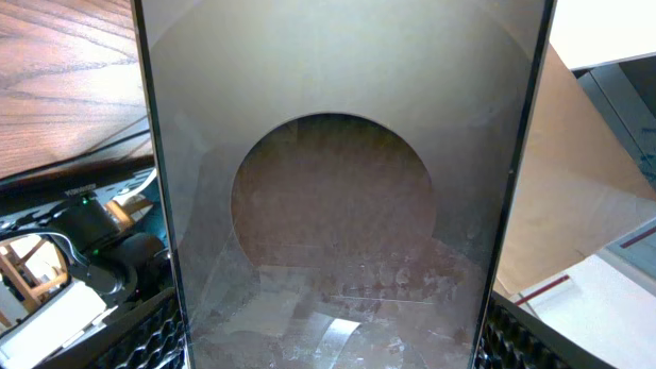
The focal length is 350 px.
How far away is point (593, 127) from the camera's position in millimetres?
781

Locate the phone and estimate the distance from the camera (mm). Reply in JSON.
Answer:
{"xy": [340, 153], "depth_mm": 75}

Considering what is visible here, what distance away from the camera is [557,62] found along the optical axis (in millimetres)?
772

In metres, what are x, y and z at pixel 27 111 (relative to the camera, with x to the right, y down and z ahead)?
(-0.236, -0.057, 0.271)

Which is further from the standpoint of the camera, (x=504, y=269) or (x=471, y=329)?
(x=504, y=269)

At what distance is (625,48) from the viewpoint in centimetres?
58.9

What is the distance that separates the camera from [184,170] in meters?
0.077

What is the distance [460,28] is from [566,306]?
313.0 cm

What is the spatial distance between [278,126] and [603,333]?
2932 millimetres

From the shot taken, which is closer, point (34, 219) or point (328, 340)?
point (328, 340)

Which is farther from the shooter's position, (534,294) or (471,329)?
(534,294)

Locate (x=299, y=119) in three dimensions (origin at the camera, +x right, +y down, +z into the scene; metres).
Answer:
(-0.006, -0.014, 0.073)

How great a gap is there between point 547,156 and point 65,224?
3.042ft

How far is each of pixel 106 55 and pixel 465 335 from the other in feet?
1.033

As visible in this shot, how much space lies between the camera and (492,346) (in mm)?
86

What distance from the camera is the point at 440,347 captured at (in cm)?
8.8

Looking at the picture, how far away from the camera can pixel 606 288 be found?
7.901 feet

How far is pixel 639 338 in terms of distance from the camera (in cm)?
203.0
